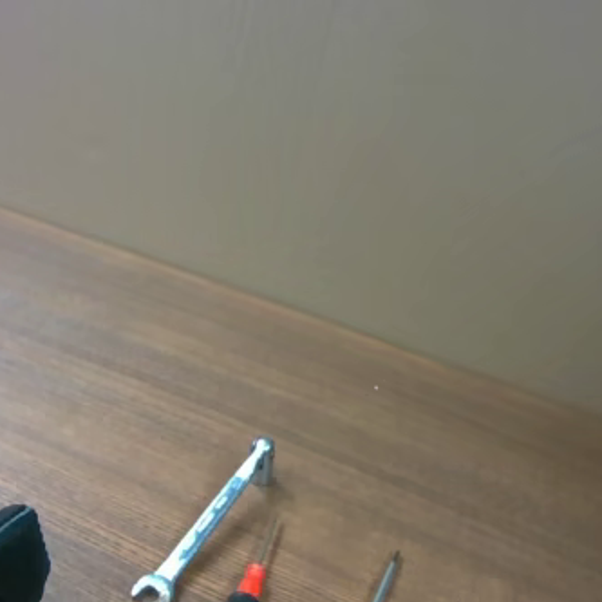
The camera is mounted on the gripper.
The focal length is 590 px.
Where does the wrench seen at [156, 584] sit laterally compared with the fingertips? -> left: 3.4 inches
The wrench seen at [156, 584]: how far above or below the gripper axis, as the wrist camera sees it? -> down: 6.7 inches
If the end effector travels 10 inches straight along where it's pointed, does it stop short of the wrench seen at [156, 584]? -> nope
